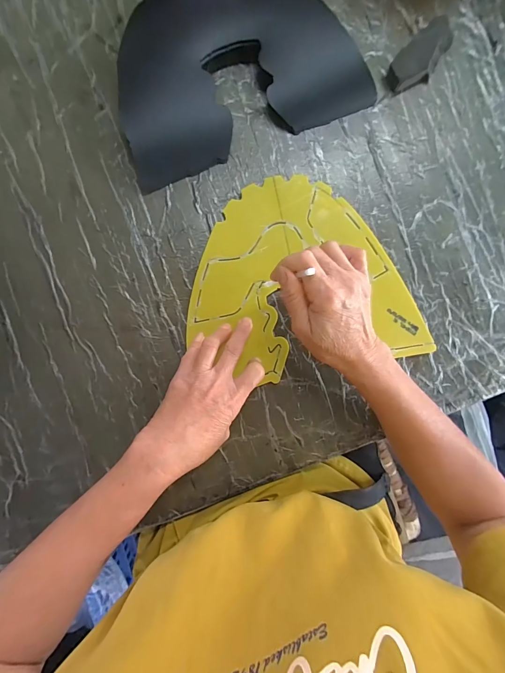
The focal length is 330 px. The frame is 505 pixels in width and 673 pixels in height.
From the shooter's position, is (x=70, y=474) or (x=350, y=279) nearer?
(x=350, y=279)

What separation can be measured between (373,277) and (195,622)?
0.338 m

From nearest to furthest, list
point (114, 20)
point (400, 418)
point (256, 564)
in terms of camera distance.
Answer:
point (256, 564) → point (400, 418) → point (114, 20)

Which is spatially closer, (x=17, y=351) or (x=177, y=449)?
(x=177, y=449)

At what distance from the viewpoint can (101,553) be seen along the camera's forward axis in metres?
0.268

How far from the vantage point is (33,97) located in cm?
35.6

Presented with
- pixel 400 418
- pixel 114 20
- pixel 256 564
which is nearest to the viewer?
pixel 256 564

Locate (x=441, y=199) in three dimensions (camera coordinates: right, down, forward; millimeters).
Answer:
(213, -155, 375)

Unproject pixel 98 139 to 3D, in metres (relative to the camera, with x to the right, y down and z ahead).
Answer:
(-0.168, -0.214, 0.362)

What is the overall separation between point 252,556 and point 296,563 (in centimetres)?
3.7

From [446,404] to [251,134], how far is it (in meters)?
0.373

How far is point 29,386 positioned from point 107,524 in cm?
18.4

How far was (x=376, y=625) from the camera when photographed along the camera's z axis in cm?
18.5

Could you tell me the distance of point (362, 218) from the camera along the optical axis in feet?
1.225

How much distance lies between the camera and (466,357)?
1.241 feet

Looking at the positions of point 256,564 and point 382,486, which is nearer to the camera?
point 256,564

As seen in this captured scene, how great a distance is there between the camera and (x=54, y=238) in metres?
0.362

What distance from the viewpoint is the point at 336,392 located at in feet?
1.230

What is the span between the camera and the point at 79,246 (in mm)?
362

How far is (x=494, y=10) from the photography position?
0.370m

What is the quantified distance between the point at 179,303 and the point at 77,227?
0.136 m

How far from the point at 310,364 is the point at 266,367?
50 mm

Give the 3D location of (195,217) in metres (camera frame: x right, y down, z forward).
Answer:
(-0.063, -0.132, 0.369)
